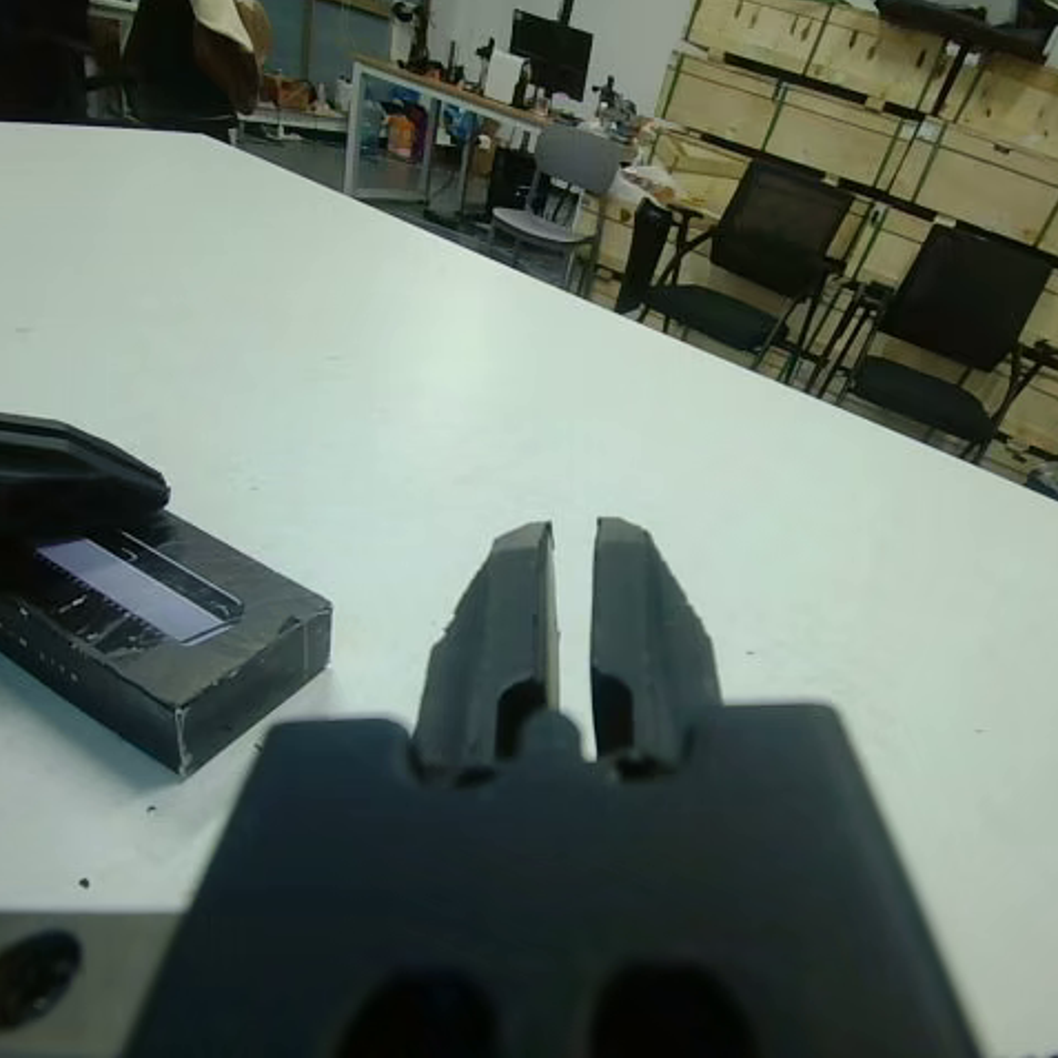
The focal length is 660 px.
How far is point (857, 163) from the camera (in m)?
2.678
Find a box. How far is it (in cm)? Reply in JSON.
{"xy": [151, 624], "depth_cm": 17.6}
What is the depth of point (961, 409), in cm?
223.7
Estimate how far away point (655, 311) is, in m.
2.458
